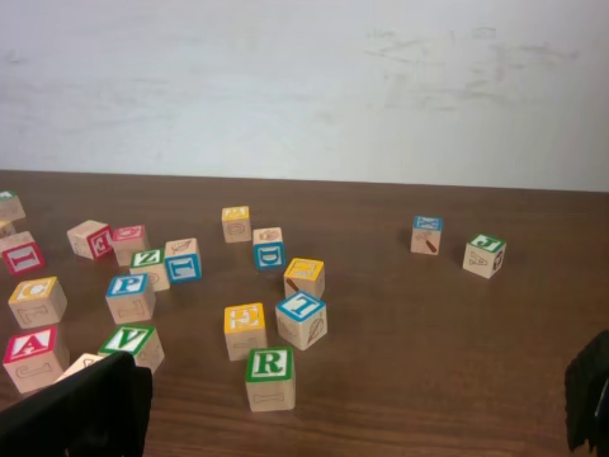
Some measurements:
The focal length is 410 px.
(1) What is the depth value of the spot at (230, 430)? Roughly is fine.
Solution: 275 millimeters
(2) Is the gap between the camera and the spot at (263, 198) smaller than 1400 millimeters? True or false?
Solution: True
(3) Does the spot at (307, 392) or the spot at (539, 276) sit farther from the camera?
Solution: The spot at (539, 276)
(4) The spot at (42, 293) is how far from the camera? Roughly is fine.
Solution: 371 millimeters
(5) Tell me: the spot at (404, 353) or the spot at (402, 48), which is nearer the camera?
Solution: The spot at (404, 353)
